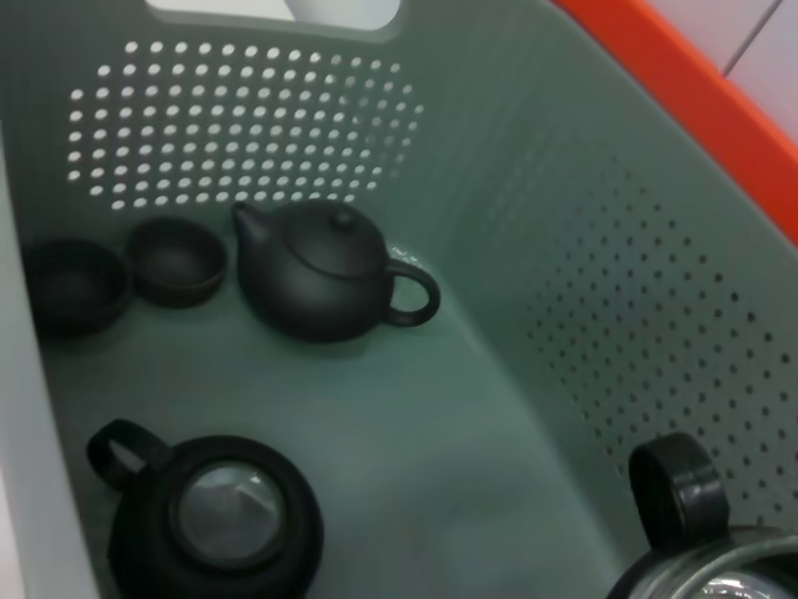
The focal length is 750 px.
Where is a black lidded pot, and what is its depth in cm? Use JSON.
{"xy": [218, 525], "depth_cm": 27.6}
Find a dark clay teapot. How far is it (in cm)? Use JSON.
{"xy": [327, 270], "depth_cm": 35.2}
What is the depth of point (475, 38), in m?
0.355
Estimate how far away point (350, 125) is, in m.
0.375
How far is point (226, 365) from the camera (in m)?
0.356
